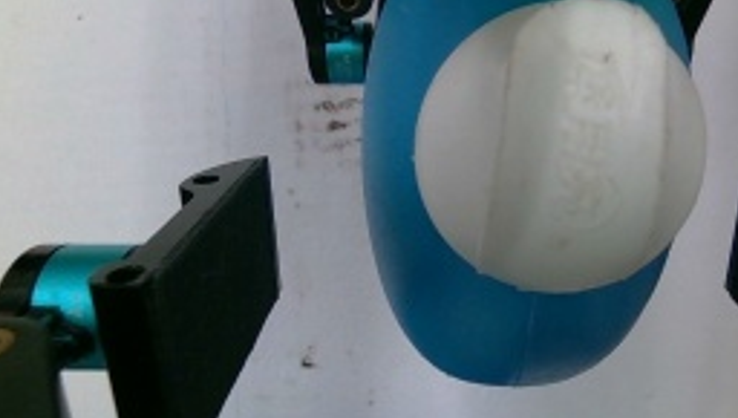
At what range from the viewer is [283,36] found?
349 mm

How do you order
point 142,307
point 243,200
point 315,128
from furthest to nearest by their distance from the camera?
point 315,128, point 243,200, point 142,307

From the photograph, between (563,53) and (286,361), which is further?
(286,361)

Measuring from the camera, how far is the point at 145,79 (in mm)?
360

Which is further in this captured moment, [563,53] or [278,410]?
[278,410]

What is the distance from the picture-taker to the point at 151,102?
0.36 meters

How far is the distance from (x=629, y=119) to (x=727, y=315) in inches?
12.86

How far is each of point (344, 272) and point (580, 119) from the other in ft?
0.95

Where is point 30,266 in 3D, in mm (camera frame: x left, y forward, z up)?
(42, 84, -7)

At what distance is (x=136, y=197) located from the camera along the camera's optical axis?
0.37 meters

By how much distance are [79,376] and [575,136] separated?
1.218ft

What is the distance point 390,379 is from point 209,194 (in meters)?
0.29

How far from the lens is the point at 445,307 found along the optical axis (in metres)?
0.11

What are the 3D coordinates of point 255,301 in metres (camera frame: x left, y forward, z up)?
(0.018, 0.103, -0.014)

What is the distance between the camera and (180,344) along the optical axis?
0.08 metres

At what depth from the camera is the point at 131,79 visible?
0.36m

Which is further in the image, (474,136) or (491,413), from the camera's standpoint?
(491,413)

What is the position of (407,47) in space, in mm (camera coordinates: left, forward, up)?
(-7, 105, 27)

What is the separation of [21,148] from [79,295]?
33.2 centimetres

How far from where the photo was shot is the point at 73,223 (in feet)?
1.22

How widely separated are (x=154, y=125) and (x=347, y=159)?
108 millimetres

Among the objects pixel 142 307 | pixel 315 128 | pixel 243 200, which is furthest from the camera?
pixel 315 128

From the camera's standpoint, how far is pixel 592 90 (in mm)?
76
